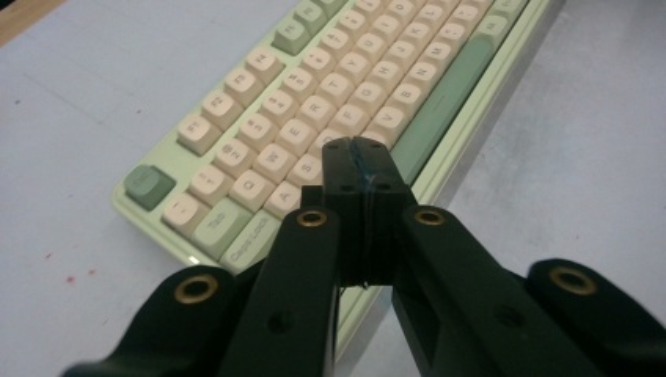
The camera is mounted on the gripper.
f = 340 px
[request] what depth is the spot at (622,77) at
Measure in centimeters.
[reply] 21.3 centimetres.
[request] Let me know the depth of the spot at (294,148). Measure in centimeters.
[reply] 17.9 centimetres.
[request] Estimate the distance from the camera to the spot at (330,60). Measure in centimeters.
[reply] 20.0 centimetres.
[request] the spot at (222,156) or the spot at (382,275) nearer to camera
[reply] The spot at (382,275).
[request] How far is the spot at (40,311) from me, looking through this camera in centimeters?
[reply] 18.2 centimetres.
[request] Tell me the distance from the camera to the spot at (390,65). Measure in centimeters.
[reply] 19.7 centimetres.
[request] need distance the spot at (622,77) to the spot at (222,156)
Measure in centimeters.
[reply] 24.8 centimetres.
